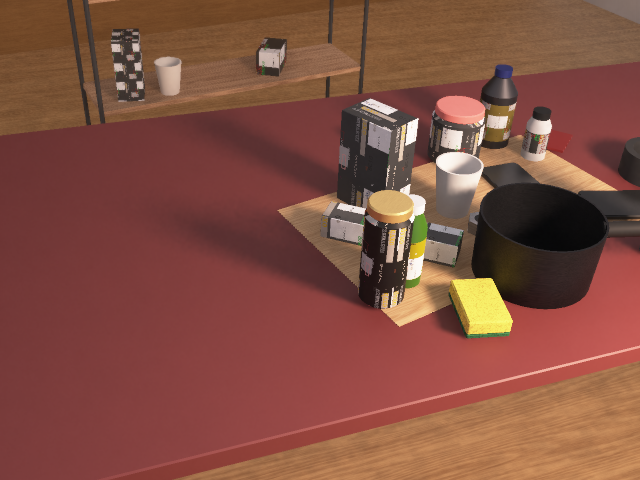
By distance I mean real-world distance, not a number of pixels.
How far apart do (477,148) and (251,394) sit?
640 millimetres

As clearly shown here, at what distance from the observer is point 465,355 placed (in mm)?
930

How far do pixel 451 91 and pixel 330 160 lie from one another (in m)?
0.397

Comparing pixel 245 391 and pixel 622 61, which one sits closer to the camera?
pixel 245 391

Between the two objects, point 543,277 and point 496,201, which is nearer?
point 543,277

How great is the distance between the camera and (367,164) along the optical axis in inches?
44.54

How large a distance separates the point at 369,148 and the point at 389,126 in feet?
0.162

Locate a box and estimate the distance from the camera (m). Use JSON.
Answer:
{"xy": [374, 151], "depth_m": 1.110}

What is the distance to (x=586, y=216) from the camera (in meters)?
1.061

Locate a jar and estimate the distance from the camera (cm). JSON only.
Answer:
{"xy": [456, 127], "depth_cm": 125.2}

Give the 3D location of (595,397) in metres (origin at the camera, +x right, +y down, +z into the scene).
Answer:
(0.740, 0.423, 2.035)

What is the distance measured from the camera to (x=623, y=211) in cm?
119.6

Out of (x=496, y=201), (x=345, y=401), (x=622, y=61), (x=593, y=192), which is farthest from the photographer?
(x=622, y=61)

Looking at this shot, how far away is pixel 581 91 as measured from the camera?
62.65 inches

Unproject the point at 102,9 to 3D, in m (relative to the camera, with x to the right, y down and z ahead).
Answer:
(-1.120, -1.186, 3.900)

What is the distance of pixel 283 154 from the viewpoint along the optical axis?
132.5cm

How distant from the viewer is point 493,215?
109.5 cm

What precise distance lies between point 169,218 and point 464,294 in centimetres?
46.0

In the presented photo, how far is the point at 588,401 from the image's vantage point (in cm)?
202.2
